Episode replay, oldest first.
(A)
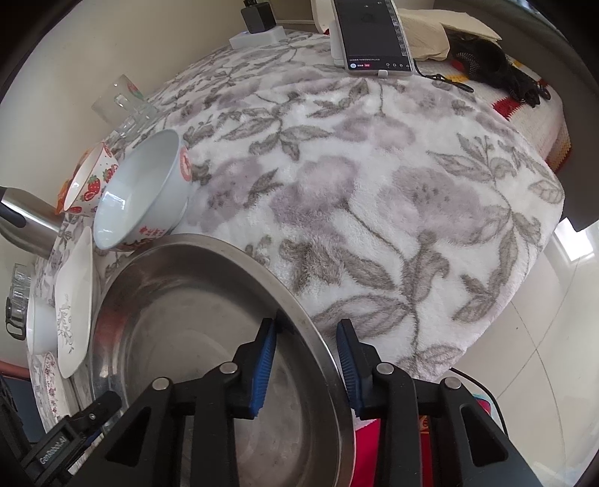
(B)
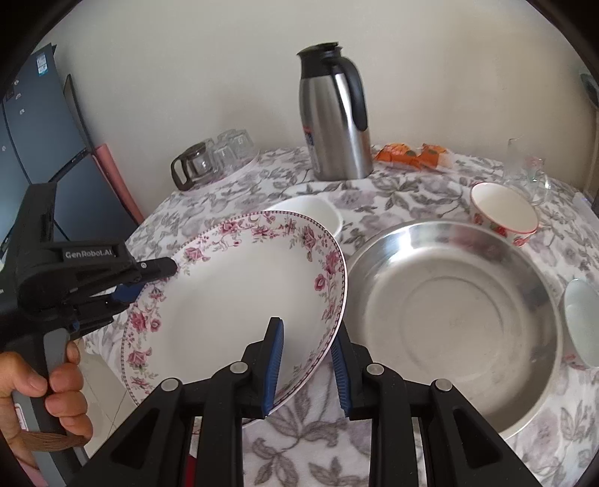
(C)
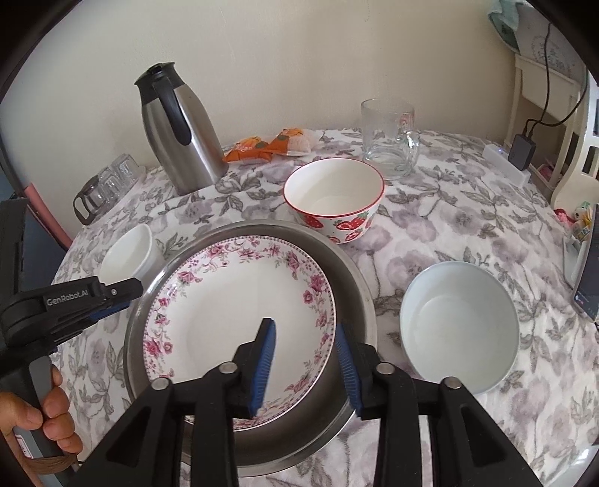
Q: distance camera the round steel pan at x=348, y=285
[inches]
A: 6.8
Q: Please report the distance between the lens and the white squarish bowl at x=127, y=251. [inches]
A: 11.2
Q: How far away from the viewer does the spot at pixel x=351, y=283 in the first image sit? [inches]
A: 5.2
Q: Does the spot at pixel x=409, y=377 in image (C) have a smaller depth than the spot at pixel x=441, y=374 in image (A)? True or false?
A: true
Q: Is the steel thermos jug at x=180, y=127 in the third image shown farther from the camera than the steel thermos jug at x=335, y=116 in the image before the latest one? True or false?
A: false
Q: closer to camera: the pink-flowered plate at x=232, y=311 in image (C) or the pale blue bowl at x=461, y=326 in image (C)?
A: pale blue bowl
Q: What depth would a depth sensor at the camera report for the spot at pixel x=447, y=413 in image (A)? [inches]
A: 2.0
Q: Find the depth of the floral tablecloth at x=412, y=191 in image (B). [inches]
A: 14.0
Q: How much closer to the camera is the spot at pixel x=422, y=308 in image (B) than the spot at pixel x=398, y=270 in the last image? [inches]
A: 1.4
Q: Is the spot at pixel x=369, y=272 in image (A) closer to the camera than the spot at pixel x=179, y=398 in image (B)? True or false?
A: false
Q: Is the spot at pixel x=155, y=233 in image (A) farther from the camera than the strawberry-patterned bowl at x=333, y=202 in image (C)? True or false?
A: false
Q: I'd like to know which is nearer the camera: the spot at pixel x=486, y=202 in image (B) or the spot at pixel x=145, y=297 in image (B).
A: spot at pixel x=145, y=297 in image (B)
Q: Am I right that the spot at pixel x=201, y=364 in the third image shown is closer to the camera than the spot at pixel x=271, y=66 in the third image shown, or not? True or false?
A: true
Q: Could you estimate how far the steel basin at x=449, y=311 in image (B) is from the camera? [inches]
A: 7.4
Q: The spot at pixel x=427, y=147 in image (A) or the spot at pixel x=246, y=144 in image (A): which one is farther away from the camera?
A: spot at pixel x=246, y=144 in image (A)
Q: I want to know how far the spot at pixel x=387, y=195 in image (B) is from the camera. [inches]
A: 13.9
